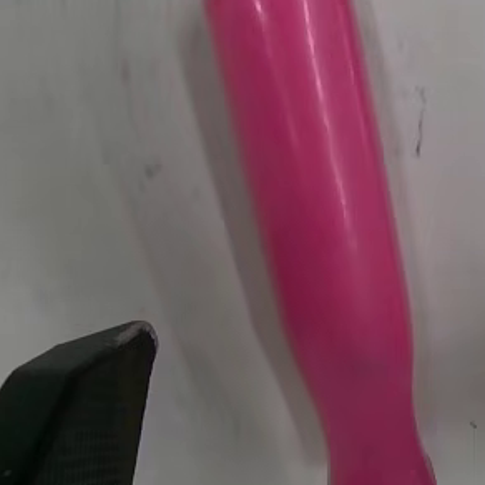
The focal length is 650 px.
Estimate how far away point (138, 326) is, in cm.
9.7
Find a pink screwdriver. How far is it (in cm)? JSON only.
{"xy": [323, 233], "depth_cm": 8.9}
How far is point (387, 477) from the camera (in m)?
0.10
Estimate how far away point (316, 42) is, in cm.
8.3
